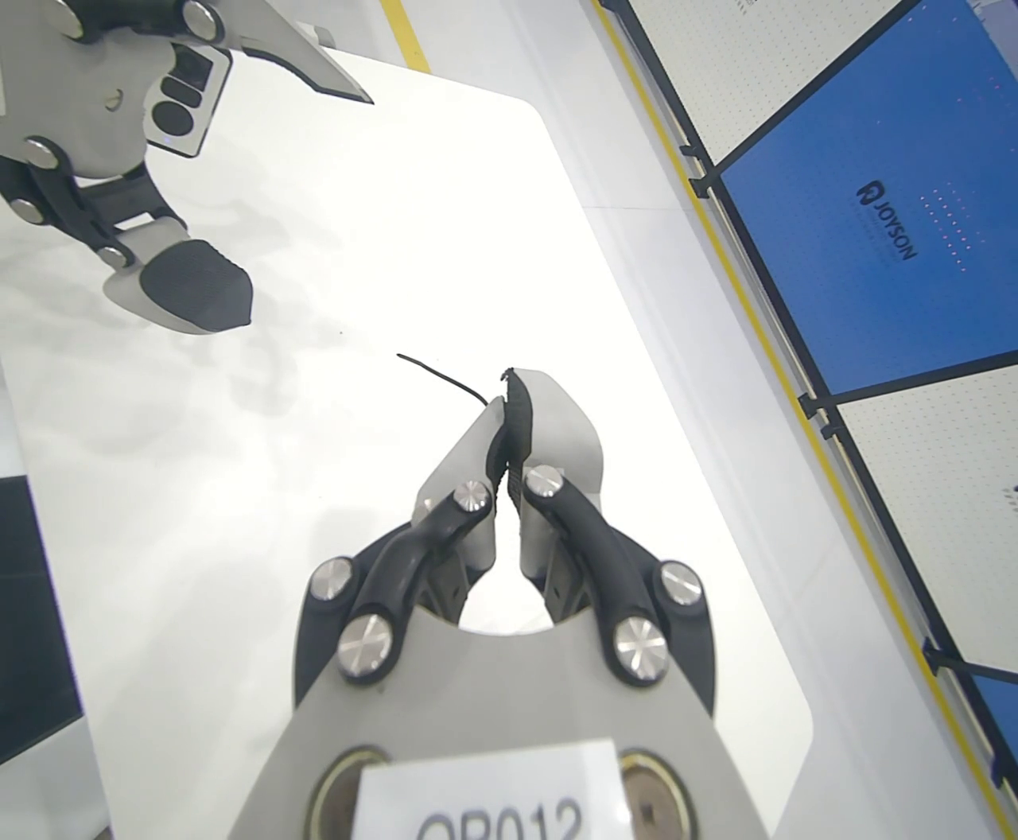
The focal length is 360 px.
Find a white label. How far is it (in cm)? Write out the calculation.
Location: (493, 796)
Opposite edges: (358, 789), (623, 789)
Apparent size = 623 − 358 = 265 px
True size ≈ 3.3 cm
Distance = focal length × true size / apparent size = 360 × 3.3 / 265 = 4.5 cm
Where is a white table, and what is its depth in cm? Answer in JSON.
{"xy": [636, 446], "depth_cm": 45.4}
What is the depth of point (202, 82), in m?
0.191
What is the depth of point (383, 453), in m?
0.308
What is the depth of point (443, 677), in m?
0.054
